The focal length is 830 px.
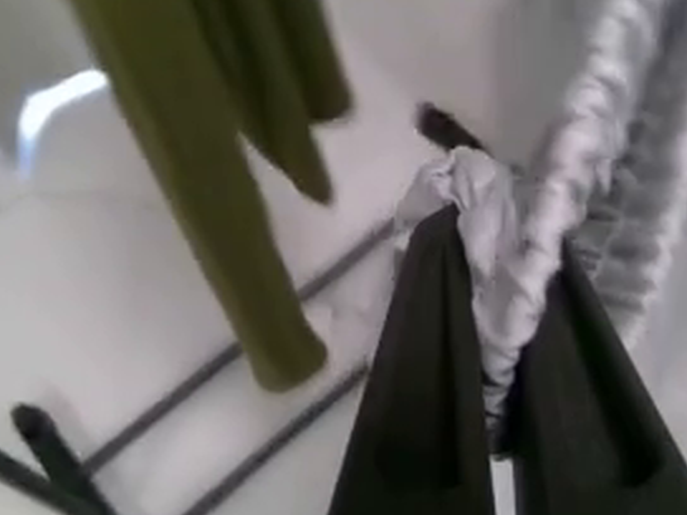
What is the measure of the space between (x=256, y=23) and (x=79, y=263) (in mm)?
776

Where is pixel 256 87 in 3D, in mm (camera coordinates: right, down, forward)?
(-63, -127, 617)

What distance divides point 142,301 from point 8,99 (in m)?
0.42

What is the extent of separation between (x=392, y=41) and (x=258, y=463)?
2.435 feet

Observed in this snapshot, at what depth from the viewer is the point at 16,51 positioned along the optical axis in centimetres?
130.5

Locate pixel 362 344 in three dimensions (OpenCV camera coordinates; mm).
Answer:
(28, 116, 1103)

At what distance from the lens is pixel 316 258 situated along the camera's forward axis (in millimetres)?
1188

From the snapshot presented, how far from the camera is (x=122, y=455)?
1074mm

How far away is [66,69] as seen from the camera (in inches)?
54.33

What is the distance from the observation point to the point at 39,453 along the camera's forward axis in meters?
1.06

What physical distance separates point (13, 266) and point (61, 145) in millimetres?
230

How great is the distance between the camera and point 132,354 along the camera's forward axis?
115.1cm

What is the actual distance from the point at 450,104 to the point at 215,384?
1.863ft

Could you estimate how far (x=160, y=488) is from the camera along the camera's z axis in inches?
41.13

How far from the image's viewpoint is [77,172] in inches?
52.66

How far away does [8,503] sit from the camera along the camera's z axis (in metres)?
1.06

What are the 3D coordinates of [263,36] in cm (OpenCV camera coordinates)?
(-5.3, -15.3, 57.2)
